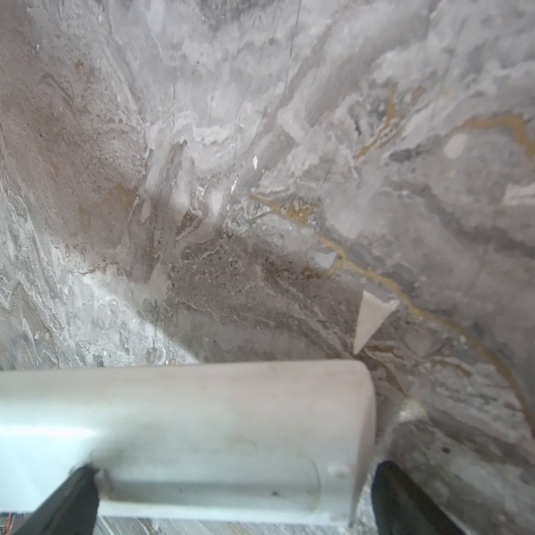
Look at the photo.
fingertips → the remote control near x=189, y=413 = 27 mm
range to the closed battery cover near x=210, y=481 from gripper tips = 12 mm
